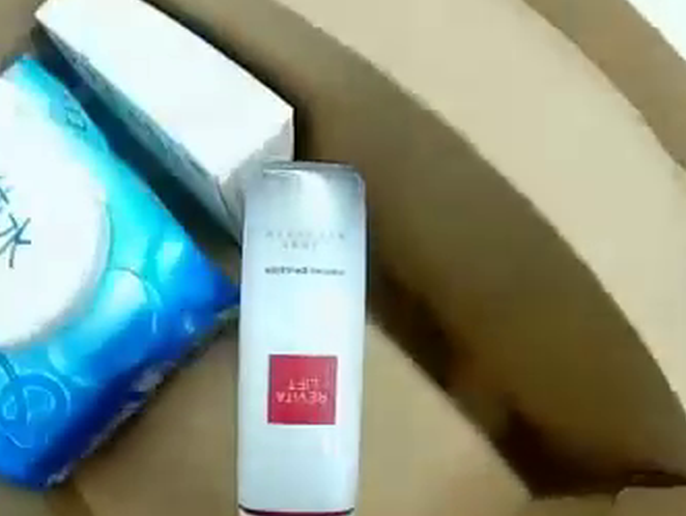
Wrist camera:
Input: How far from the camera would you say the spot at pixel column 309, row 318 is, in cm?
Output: 9.4 centimeters.
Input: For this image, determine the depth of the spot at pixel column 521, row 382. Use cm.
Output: 13.3 centimeters.
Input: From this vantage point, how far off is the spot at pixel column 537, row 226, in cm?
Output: 8.6 centimeters.
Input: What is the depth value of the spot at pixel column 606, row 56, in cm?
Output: 16.7 centimeters.
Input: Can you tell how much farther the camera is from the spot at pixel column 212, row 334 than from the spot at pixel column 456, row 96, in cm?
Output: 5.7 centimeters.
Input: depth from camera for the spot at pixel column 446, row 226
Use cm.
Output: 11.0 centimeters.
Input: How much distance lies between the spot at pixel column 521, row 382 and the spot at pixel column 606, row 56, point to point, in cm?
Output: 15.8 centimeters.
